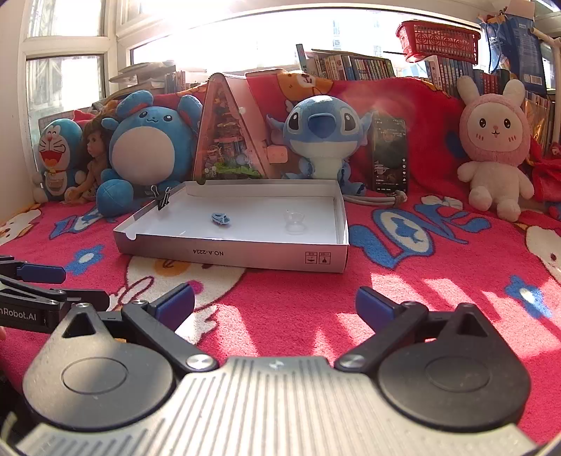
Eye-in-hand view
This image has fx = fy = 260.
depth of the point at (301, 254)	26.7 cm
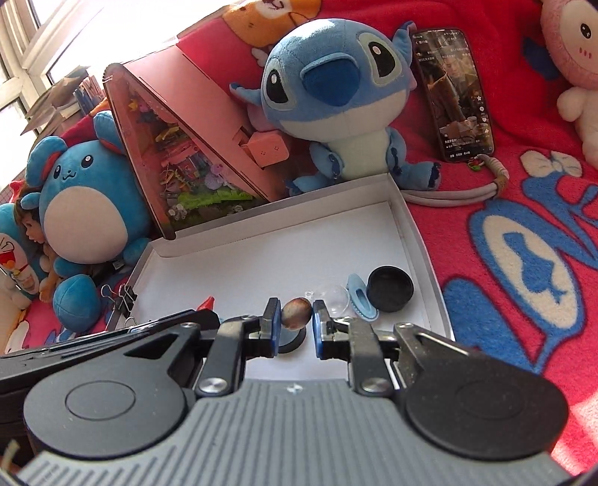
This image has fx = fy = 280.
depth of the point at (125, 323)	25.6 cm
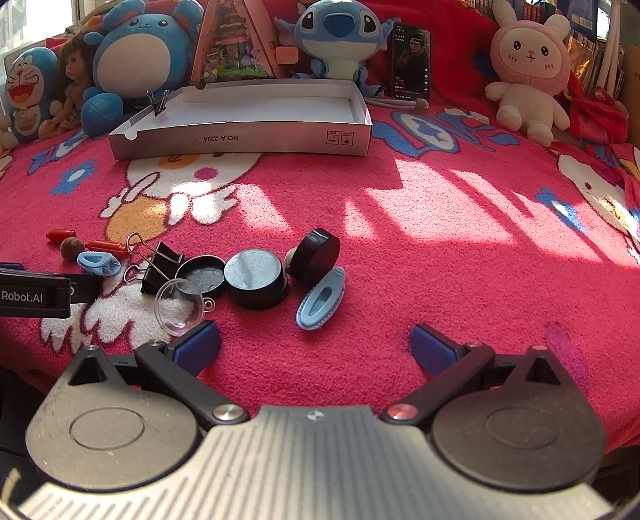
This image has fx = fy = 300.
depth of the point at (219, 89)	43.2 cm
